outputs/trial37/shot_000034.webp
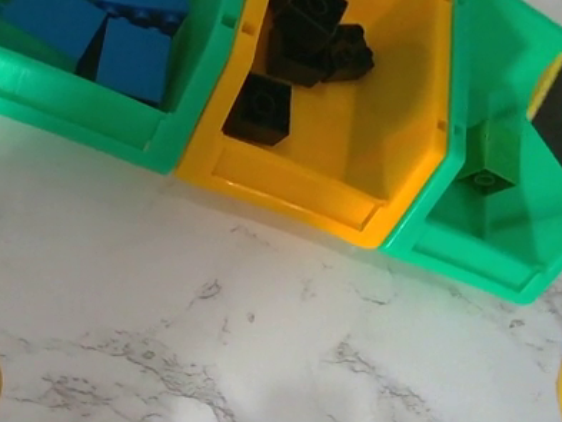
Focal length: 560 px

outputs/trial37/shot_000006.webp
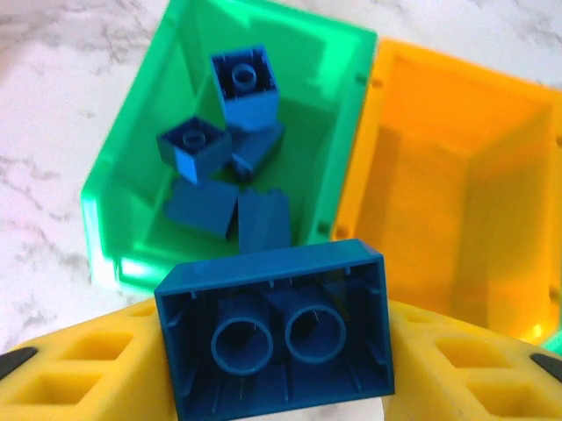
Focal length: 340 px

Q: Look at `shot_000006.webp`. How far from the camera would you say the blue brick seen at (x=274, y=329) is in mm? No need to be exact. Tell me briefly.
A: I'd estimate 78 mm.
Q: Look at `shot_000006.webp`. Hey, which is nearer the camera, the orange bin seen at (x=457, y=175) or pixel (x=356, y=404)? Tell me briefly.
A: Pixel (x=356, y=404) sits closer.
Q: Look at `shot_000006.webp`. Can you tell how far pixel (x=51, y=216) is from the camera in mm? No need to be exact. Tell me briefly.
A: Depth: 233 mm.
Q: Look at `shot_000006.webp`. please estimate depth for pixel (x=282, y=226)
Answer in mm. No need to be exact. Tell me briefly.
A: It's about 212 mm away.
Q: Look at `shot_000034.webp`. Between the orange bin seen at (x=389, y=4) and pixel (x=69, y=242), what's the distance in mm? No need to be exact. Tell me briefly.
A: ~248 mm
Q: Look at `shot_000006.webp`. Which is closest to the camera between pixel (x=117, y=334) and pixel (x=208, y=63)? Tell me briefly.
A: Pretty sure it's pixel (x=117, y=334).
